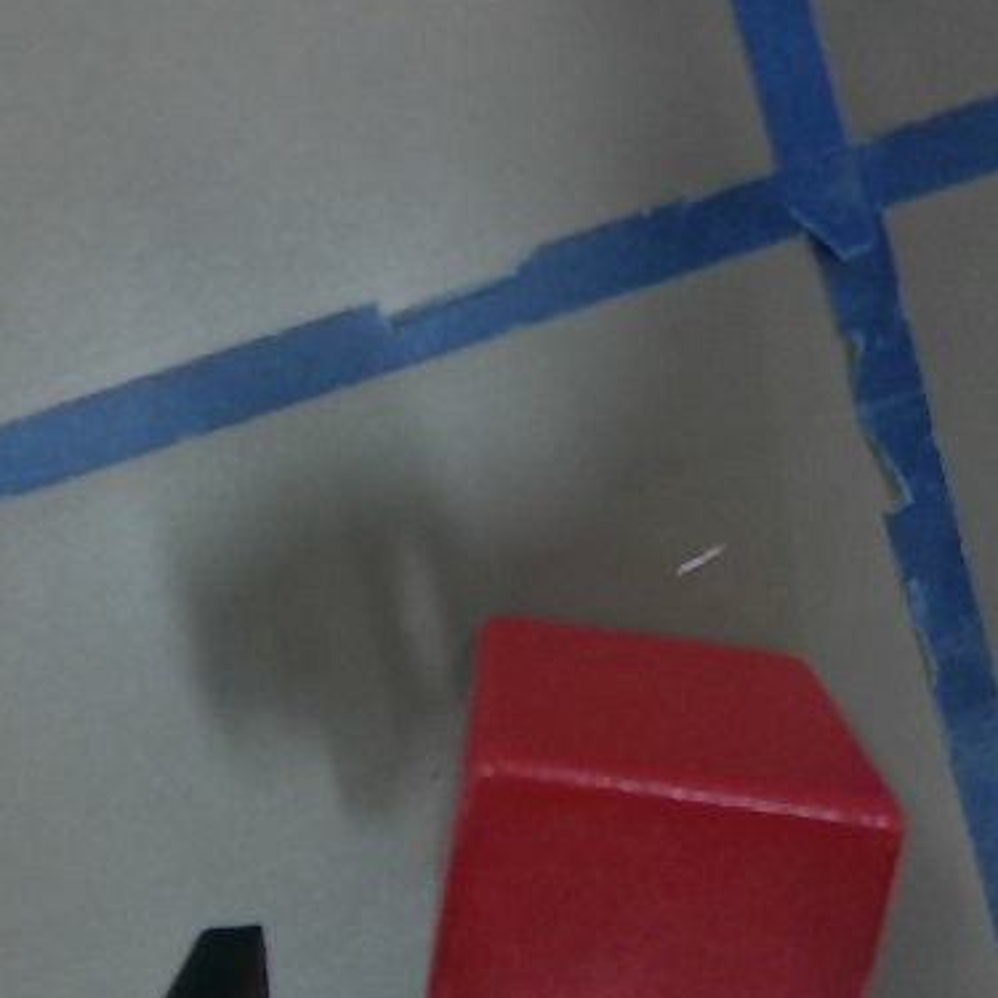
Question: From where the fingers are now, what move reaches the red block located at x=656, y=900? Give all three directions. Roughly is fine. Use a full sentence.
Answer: The TCP reaches the red block located at x=656, y=900 after a tool-frame translation of 1 millimeter right, 17 millimeters up and 23 millimeters back.

